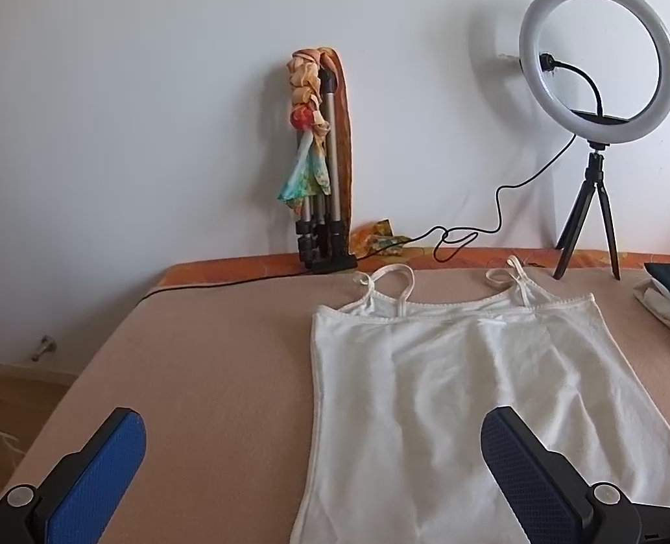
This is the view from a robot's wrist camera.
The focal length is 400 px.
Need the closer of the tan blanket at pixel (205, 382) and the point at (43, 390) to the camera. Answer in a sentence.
Between the point at (43, 390) and the tan blanket at pixel (205, 382), the nearer to the camera turns out to be the tan blanket at pixel (205, 382).

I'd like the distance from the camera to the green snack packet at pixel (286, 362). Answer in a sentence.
I don't see a green snack packet.

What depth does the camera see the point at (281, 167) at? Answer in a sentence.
From the lens, the point at (281, 167) is about 0.633 metres away.

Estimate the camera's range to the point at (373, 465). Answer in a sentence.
From the lens, the point at (373, 465) is about 0.287 metres away.

